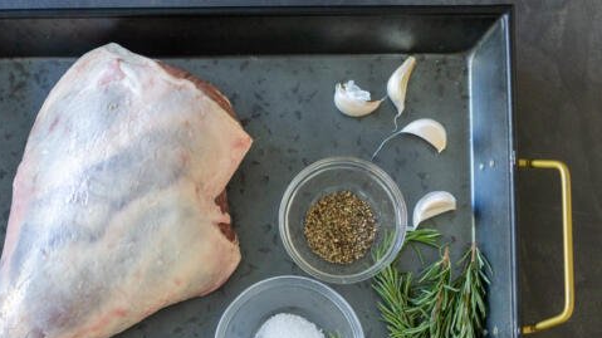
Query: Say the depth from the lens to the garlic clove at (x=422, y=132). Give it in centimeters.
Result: Around 82.6 cm.
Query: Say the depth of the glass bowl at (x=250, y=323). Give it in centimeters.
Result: Around 83.8 cm.
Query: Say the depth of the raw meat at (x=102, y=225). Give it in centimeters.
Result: Around 75.9 cm.
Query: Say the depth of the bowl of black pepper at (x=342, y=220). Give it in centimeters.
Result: Around 83.4 cm.
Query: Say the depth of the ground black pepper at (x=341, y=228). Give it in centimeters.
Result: Around 83.4 cm.
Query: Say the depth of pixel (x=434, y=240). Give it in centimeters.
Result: Around 82.9 cm.
